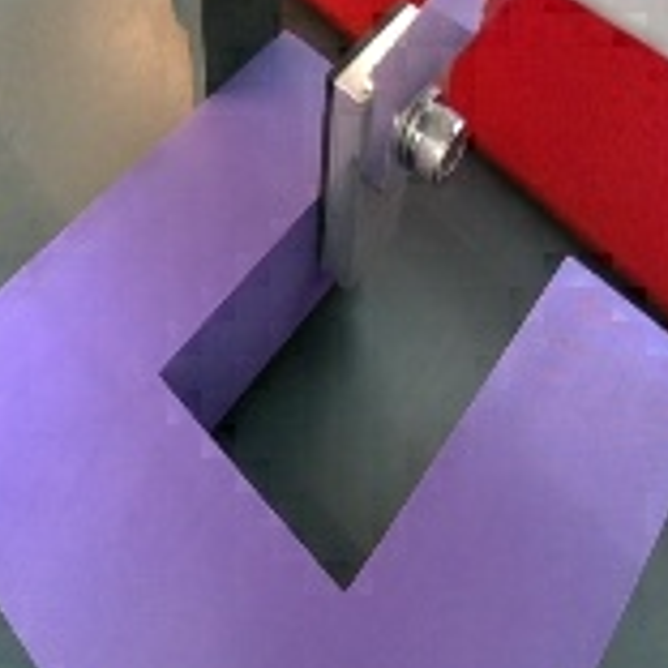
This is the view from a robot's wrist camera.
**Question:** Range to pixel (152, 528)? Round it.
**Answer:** Around 4 inches

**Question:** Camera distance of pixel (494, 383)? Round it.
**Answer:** Around 5 inches

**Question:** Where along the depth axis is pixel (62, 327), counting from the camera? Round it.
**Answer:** Around 5 inches

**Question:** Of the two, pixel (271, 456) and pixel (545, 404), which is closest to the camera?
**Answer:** Pixel (545, 404)

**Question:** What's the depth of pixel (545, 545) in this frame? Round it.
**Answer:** Around 4 inches

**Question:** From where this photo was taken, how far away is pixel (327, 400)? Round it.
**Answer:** Around 6 inches

